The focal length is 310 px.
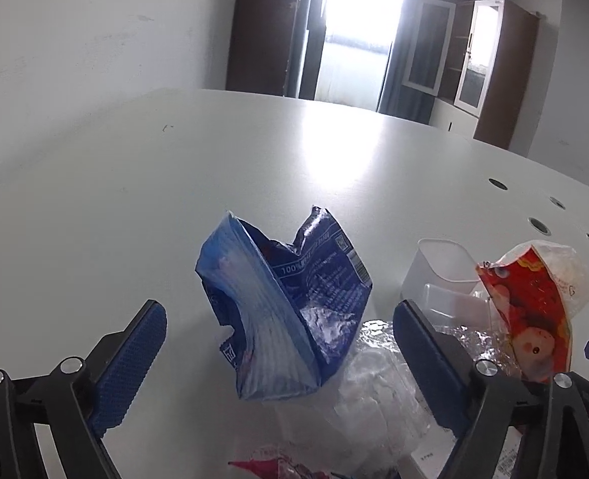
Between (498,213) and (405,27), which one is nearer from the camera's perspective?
(498,213)

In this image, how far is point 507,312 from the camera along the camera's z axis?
190 mm

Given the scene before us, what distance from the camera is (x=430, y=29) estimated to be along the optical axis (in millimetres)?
2279

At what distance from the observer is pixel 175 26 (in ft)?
3.194

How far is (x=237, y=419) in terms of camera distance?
178 mm

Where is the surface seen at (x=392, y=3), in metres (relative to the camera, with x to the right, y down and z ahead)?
(1.069, -2.434, 2.403)

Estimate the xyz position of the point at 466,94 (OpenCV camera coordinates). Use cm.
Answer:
(147.5, -119.3, 208.7)

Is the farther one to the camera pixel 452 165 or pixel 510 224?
pixel 452 165

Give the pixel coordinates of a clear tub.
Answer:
(435, 277)

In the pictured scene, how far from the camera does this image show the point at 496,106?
1835 millimetres

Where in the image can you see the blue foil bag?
[285, 307]

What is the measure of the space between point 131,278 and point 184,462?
0.574 ft

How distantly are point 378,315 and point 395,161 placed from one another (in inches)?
17.77

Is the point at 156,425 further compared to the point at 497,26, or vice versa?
the point at 497,26

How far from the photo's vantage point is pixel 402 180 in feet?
1.786

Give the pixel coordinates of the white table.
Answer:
[125,191]

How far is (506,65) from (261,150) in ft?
7.503

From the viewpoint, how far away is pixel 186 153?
50.2cm

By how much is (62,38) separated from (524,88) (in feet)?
9.058

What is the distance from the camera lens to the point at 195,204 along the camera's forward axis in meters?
0.374
